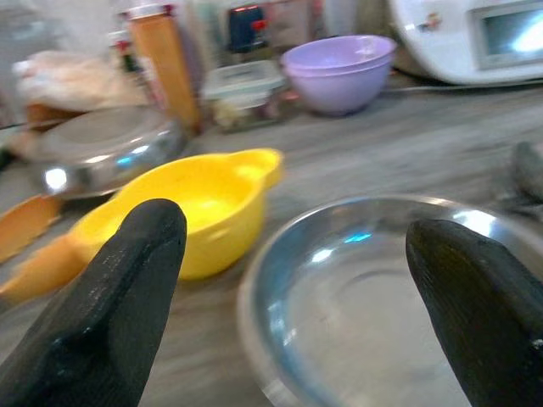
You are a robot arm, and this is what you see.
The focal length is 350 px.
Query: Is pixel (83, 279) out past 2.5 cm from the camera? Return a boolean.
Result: true
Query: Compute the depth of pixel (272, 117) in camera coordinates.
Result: around 47.3 cm
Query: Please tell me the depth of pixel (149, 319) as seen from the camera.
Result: around 7.3 cm
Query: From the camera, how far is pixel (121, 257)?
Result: around 6.8 cm
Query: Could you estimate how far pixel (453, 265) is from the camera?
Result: around 7.8 cm
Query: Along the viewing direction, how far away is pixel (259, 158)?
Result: around 26.2 cm
